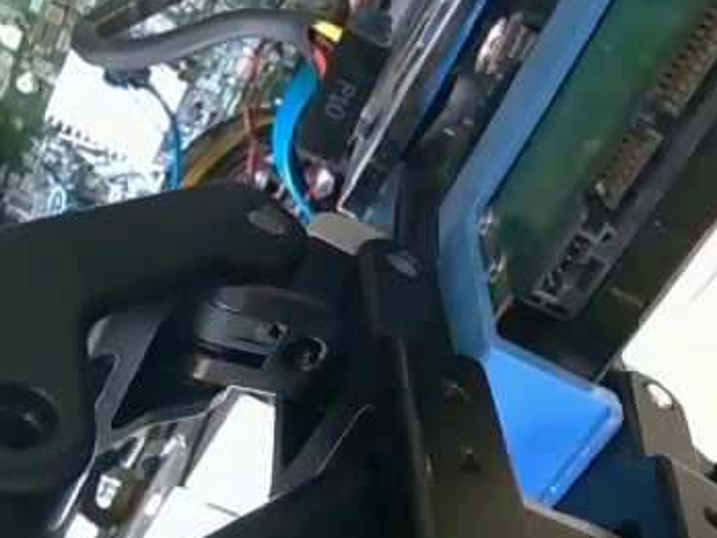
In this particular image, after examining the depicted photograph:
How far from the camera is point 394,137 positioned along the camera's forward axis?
0.660 feet

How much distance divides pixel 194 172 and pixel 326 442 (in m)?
0.199

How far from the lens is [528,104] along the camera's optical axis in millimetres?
136

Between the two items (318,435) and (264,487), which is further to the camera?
(264,487)

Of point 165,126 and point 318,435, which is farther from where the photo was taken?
point 165,126

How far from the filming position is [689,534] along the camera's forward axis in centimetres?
8.6

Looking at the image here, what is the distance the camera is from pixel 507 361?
108 mm

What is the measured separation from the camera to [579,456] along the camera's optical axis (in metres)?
0.113

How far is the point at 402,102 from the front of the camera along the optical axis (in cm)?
19.8

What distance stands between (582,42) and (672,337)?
29.8 cm

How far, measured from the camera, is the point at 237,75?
0.335 meters

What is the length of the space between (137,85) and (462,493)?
0.291m

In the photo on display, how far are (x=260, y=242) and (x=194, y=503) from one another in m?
0.170

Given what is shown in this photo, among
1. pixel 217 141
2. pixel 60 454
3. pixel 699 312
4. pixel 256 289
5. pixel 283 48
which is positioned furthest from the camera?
pixel 699 312

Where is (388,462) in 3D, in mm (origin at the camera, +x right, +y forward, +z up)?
(3, 84, -20)

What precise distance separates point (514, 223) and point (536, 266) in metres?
0.014

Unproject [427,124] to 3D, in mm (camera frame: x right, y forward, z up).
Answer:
(16, 192, 34)

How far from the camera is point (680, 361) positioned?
398 mm

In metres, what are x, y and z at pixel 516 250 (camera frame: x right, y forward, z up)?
(0.024, 0.124, 0.003)

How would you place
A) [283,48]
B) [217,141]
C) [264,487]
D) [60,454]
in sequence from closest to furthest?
1. [60,454]
2. [264,487]
3. [217,141]
4. [283,48]

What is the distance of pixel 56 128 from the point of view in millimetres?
354

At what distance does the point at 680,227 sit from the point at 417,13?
14.0cm

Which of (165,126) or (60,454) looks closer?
(60,454)
